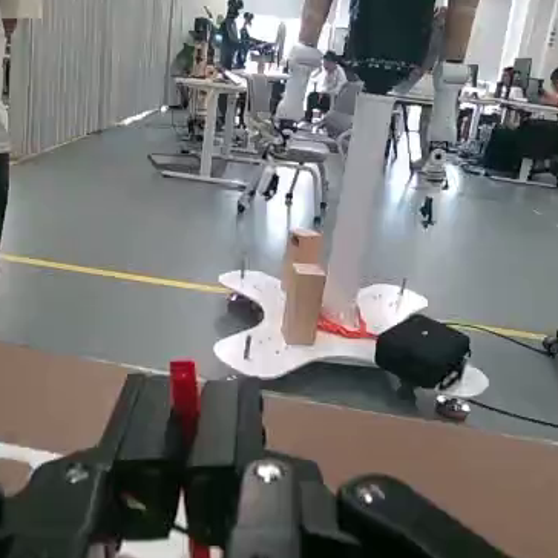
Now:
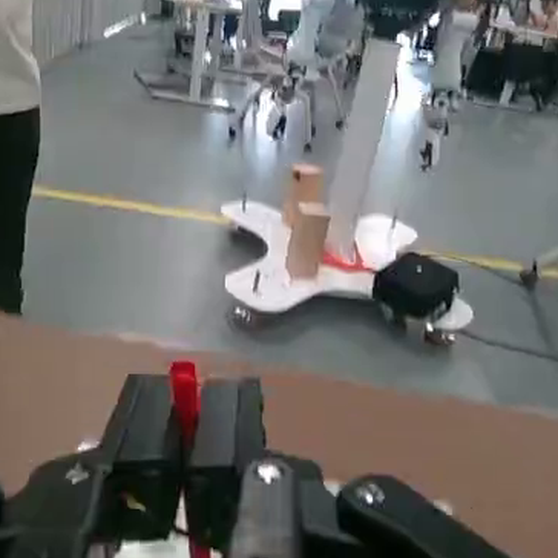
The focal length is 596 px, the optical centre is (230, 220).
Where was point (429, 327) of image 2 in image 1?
[441, 397]
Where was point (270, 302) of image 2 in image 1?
[262, 369]
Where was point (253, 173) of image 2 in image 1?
[260, 246]
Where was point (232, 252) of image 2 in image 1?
[230, 321]
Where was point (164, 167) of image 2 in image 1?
[167, 240]
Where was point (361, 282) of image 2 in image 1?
[363, 349]
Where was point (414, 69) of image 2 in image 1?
hidden
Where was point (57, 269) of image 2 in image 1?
[41, 336]
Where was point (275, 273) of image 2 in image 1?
[270, 339]
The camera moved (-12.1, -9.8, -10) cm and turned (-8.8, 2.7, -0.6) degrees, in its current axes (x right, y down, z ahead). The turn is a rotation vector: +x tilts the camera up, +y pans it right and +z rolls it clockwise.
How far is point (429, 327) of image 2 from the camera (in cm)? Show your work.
Same point in image 1: (441, 397)
Lens distortion: small
Corrected for the turn = (441, 397) rotated by (8.8, -2.7, 0.6) degrees = (402, 301)
Shift in x = 402 − 429 = -27 px
Pixels from centre = 402 − 230 = 172 px
Depth = (focal length × move right − pixels from centre × move ahead) ÷ shift = (596 × (-12.1) − 172 × (-10)) ÷ (-27) = (-7211.6 − (-1720)) ÷ (-27) = -5491.6 ÷ (-27) = 203.4 cm
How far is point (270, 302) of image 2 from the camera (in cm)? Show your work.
Same point in image 1: (262, 369)
Lens distortion: small
Corrected for the turn = (262, 369) rotated by (8.8, -2.7, 0.6) degrees = (232, 275)
Shift in x = 232 − 270 = -38 px
Pixels from centre = 232 − 230 = 2 px
Depth = (focal length × move right − pixels from centre × move ahead) ÷ shift = (596 × (-12.1) − 2 × (-10)) ÷ (-38) = (-7211.6 − (-20)) ÷ (-38) = -7191.6 ÷ (-38) = 189.3 cm
